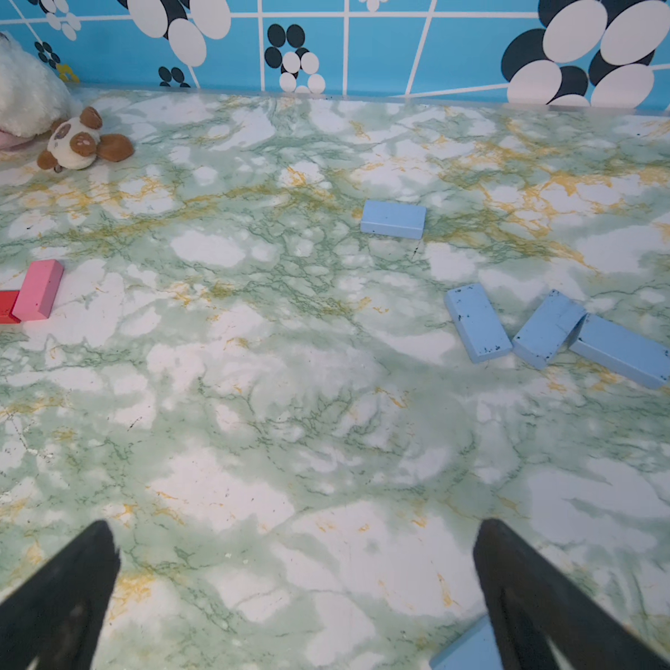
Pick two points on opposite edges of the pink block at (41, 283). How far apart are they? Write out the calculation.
True size ≈ 6.3 cm
Opposite edges: (28, 320), (50, 260)
Size in the image = √((50 − 28)² + (320 − 260)²) = 64 px
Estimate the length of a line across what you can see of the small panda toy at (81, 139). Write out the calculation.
True size ≈ 5.9 cm
Opposite edges: (77, 117), (87, 166)
Size in the image = √((87 − 77)² + (166 − 117)²) = 50 px
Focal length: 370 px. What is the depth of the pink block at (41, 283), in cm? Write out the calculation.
Distance = focal length × true size ÷ size in the image = 370 × 6.3 ÷ 64 = 36.4 cm
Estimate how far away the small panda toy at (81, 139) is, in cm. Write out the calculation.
Distance = focal length × true size ÷ size in the image = 370 × 5.9 ÷ 50 = 43.7 cm
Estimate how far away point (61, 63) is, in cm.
59.7
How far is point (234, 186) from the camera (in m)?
0.43
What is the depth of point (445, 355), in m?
0.31
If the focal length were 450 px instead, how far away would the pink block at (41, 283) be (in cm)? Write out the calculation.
Distance = focal length × true size ÷ size in the image = 450 × 6.3 ÷ 64 = 44.3 cm
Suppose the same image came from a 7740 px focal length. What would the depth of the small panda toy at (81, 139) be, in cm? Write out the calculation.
Distance = focal length × true size ÷ size in the image = 7740 × 5.9 ÷ 50 = 913.3 cm
